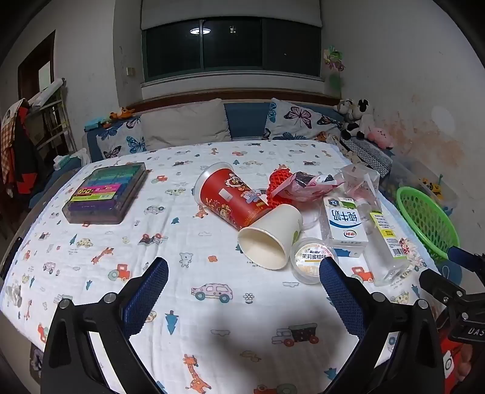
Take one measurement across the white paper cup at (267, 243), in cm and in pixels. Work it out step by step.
Actual size: about 9.5 cm
Endpoints: (247, 257), (302, 222)
Size in pixels = sqrt((302 - 247)^2 + (257 - 222)^2) = 65 px
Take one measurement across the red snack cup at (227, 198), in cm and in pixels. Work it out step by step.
Actual size: about 6.7 cm
Endpoints: (213, 212), (244, 183)
Size in pixels = sqrt((244 - 213)^2 + (212 - 183)^2) = 42 px
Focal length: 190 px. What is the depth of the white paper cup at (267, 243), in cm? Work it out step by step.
Distance from the camera = focal length * actual size / size in pixels = 190 * 9.5 / 65 = 27.8 cm
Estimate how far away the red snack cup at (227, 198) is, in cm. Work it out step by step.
Distance from the camera = focal length * actual size / size in pixels = 190 * 6.7 / 42 = 30.3 cm
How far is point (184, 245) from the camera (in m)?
0.286
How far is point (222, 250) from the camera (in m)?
0.278
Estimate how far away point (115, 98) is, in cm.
110.5
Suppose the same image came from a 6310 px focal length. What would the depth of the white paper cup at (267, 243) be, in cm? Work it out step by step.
Distance from the camera = focal length * actual size / size in pixels = 6310 * 9.5 / 65 = 922.2 cm
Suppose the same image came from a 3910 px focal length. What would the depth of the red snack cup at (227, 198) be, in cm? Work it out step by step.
Distance from the camera = focal length * actual size / size in pixels = 3910 * 6.7 / 42 = 623.7 cm
